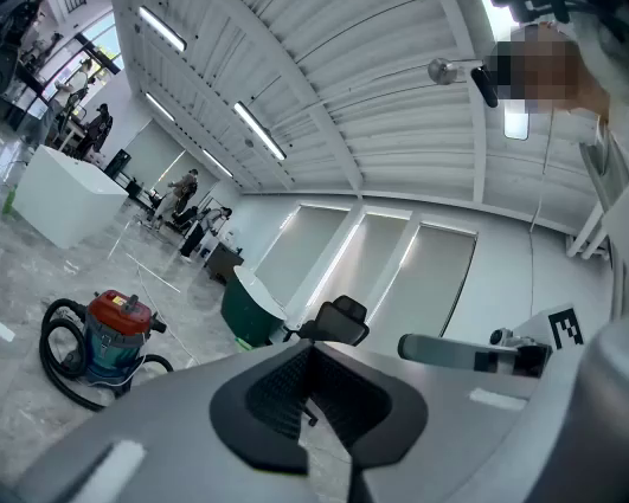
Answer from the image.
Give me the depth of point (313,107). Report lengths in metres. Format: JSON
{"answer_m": 1.783}
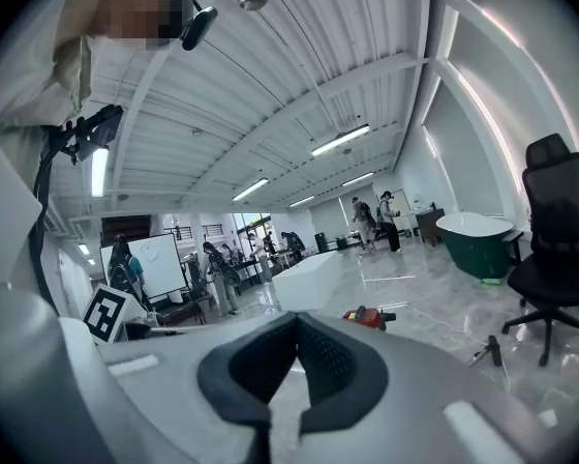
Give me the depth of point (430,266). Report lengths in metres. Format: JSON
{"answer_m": 1.903}
